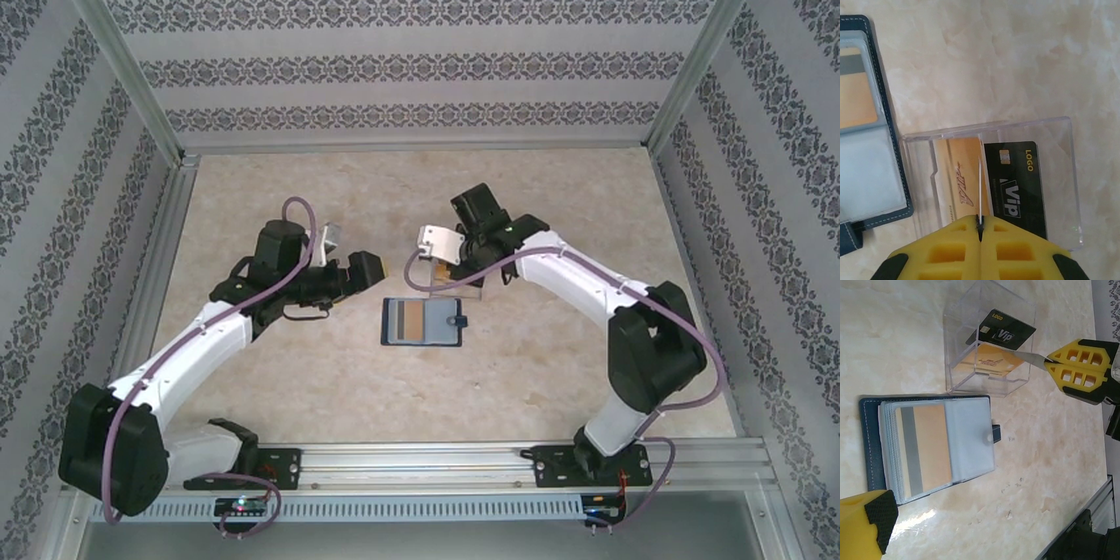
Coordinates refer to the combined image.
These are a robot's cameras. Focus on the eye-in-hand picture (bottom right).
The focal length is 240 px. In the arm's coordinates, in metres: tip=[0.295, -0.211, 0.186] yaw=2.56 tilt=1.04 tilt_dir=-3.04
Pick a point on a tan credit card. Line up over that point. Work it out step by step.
Tan credit card: pixel (929, 445)
Going straight down, the gripper lands at: (849, 471)
Gap right in the picture ≈ 0.065 m
Gap up in the picture ≈ 0.023 m
Picture right, in the arm's axes = (cos(yaw), sin(yaw)) = (cos(2.56), sin(2.56)) = (-0.836, 0.549)
Picture up, in the arm's axes = (-sin(yaw), cos(yaw)) = (-0.549, -0.836)
Move = gap right * picture right + gap up * picture up = 0.065 * (-0.836, 0.549) + 0.023 * (-0.549, -0.836) = (-0.067, 0.016) m
New position = tip + move = (0.295, -0.211) + (-0.067, 0.016) = (0.228, -0.195) m
Distance to move = sqrt((-0.067)^2 + 0.016^2) = 0.069 m
Lined up to begin with (within 0.02 m)? 0.069 >= 0.02, so no
